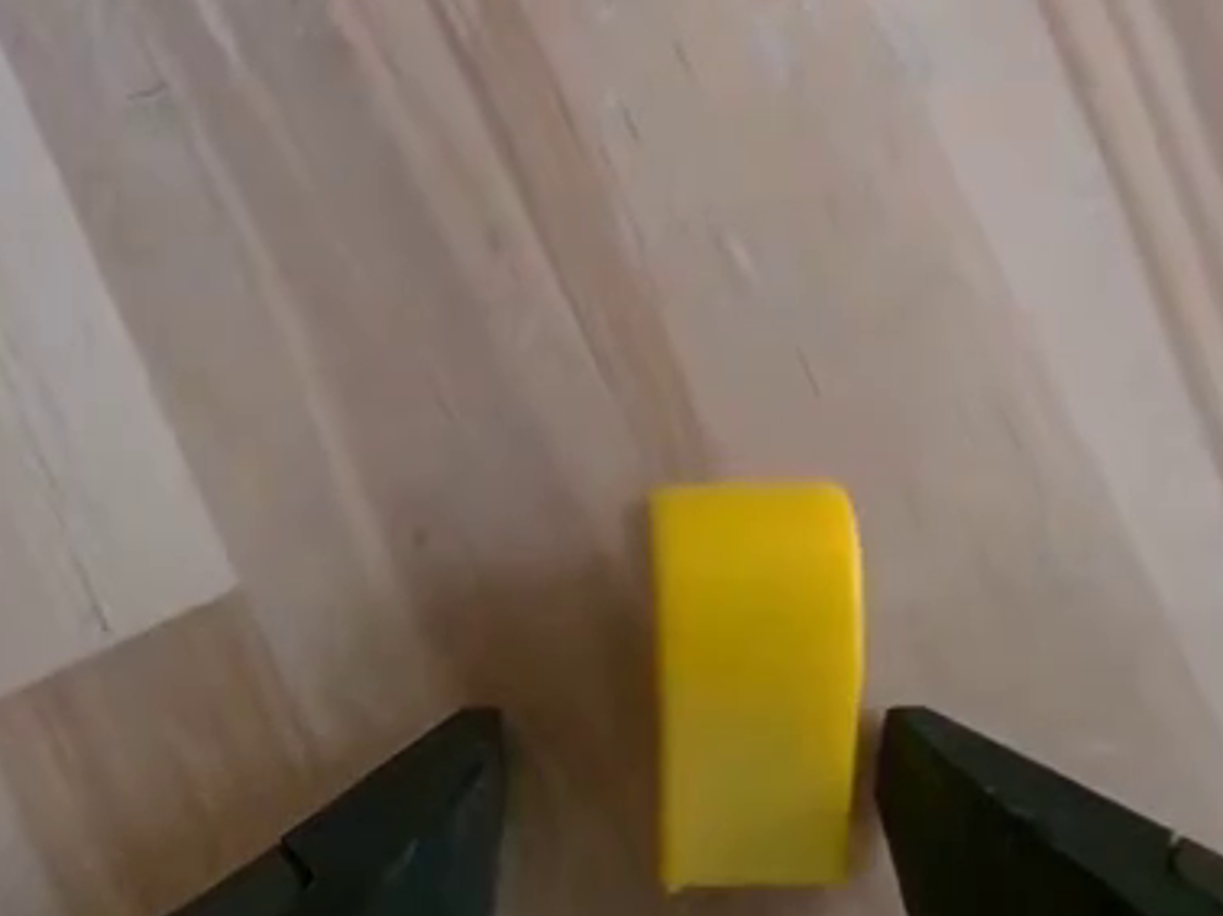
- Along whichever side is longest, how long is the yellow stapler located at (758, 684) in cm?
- Approx. 3.7 cm
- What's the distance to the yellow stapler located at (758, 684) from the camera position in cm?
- Approx. 9.0 cm
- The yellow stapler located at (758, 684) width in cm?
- Approx. 1.8 cm
